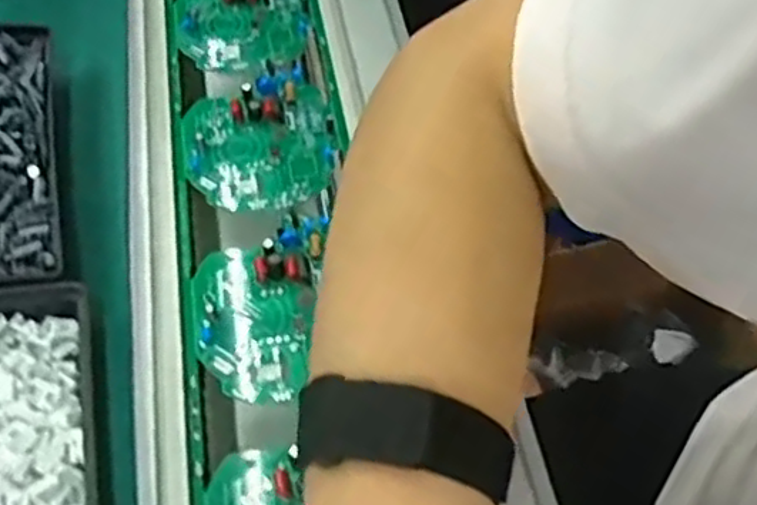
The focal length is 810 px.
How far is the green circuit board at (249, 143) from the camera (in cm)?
44.8
